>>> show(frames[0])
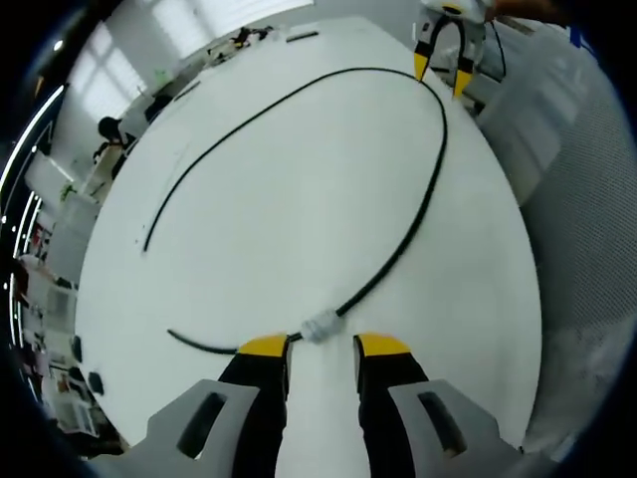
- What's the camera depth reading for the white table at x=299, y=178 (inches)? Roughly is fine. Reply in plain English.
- The white table at x=299, y=178 has a depth from the camera of 9 inches.
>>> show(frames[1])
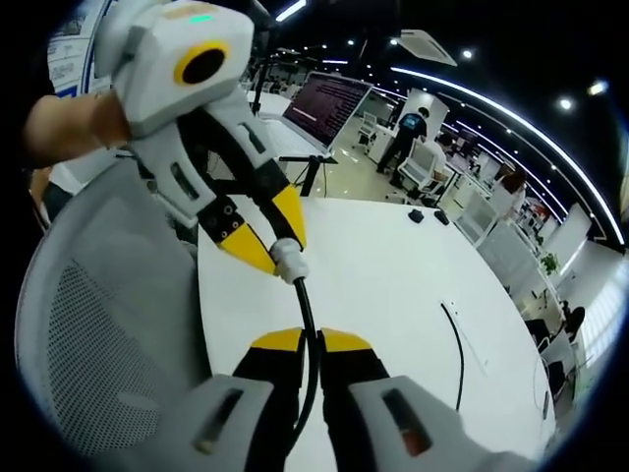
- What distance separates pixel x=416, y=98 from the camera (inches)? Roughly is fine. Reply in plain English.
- Looking through the camera, pixel x=416, y=98 is about 167 inches away.
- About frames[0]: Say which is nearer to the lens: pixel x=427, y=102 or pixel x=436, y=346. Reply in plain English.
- Comparing pixel x=427, y=102 and pixel x=436, y=346, the smaller distance from the camera belongs to pixel x=436, y=346.
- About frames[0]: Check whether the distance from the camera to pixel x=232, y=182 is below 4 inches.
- nope
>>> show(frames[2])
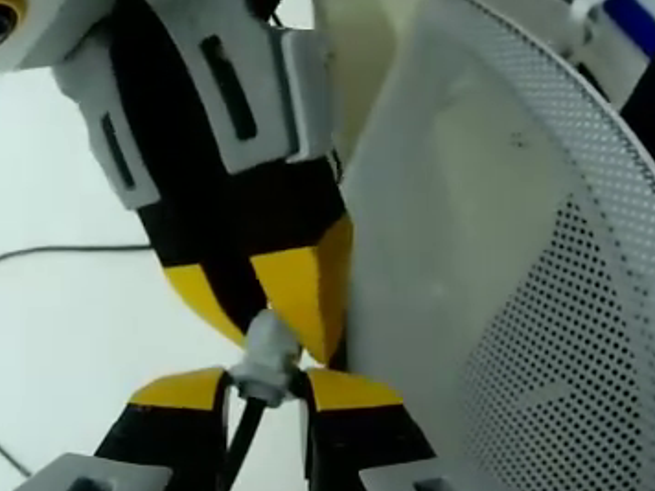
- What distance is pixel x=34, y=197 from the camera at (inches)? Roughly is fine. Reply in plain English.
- The distance between the lens and pixel x=34, y=197 is 17 inches.
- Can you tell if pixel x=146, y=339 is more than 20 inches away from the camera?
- nope
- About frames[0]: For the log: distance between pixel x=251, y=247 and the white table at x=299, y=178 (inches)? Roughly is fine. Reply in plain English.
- A string stretched from pixel x=251, y=247 to the white table at x=299, y=178 would measure 4 inches.
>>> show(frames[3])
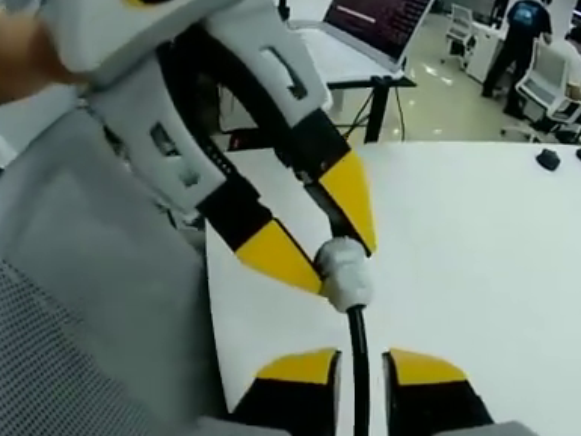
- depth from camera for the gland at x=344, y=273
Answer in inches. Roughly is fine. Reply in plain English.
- In this image, the depth of the gland at x=344, y=273 is roughly 5 inches.
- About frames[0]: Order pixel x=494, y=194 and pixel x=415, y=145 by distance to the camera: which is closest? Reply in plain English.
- Out of pixel x=494, y=194 and pixel x=415, y=145, closest to the camera is pixel x=494, y=194.
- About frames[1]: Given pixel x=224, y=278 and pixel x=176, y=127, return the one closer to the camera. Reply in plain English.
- Of pixel x=224, y=278 and pixel x=176, y=127, the one in front from the camera's view is pixel x=176, y=127.
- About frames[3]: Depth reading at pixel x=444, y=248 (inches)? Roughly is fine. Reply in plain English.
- The z-distance from the camera to pixel x=444, y=248 is 16 inches.
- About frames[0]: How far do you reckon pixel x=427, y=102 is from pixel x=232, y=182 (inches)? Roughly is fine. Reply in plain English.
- Going straight from pixel x=427, y=102 to pixel x=232, y=182 covers 13 inches.
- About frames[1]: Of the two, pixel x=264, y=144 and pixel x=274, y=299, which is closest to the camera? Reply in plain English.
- Measured from the camera, the closer of pixel x=264, y=144 and pixel x=274, y=299 is pixel x=264, y=144.
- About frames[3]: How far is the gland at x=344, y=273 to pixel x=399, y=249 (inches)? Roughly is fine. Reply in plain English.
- As the crow flies, the gland at x=344, y=273 to pixel x=399, y=249 is 12 inches.
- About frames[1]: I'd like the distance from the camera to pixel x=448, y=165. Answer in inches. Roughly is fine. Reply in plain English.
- Seen from the camera, pixel x=448, y=165 lies at a depth of 105 inches.
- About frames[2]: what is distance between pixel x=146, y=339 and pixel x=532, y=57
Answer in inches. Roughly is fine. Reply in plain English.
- Pixel x=532, y=57 lies at a distance from pixel x=146, y=339 of about 14 inches.
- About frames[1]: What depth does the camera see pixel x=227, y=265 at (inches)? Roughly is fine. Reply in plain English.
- The image puts pixel x=227, y=265 at a depth of 14 inches.
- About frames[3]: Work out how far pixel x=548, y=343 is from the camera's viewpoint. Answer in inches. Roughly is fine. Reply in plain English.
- The camera is separated from pixel x=548, y=343 by 11 inches.
